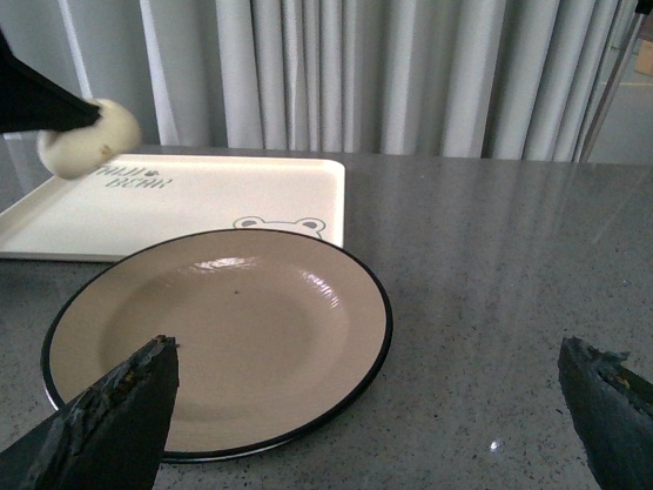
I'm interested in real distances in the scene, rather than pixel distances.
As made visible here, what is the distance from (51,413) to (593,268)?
468mm

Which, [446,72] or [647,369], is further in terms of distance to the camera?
[446,72]

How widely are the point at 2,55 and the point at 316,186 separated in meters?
0.385

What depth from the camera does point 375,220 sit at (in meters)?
0.527

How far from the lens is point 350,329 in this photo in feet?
1.023

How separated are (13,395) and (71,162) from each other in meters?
0.157

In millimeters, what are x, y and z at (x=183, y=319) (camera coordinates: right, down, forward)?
(-105, 55, 344)

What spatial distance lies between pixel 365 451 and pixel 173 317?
0.167 metres

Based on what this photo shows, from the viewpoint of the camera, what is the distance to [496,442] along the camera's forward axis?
0.280 m

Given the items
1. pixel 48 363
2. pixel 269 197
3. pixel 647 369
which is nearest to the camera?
pixel 48 363

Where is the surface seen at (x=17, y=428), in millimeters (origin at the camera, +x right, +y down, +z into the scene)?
(-189, 112, 280)

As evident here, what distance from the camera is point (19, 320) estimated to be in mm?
366

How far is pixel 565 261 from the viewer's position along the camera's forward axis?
0.460 metres

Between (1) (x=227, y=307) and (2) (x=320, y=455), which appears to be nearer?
(2) (x=320, y=455)

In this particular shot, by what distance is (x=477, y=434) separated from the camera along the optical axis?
0.285 m

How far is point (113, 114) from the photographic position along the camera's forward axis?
0.997 feet

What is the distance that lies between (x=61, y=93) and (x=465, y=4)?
524mm

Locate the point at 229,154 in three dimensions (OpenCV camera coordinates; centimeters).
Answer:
(-14.2, -13.2, 68.4)

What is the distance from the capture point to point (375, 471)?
261mm

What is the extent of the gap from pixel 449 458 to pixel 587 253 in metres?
0.307

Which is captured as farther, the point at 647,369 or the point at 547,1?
the point at 547,1

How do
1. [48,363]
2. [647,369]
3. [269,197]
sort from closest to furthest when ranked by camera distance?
[48,363] → [647,369] → [269,197]

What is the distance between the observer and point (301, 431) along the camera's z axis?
0.761 feet
